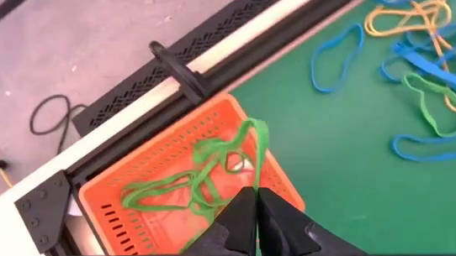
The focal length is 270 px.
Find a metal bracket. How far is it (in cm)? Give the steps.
Location: (41, 206)
Edge pixels: (25, 225), (68, 203)
Size in the image = √((68 - 25)² + (225 - 203)²) = 48 px
Actual size ≈ 5.0 cm
Distance from the camera = focal length × actual size / size in the image = 270 × 5.0 / 48 = 28.1 cm
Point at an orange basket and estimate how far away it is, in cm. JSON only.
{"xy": [137, 233], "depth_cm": 25.4}
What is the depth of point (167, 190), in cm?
27.0
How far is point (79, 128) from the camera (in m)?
0.578
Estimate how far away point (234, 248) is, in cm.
6.0
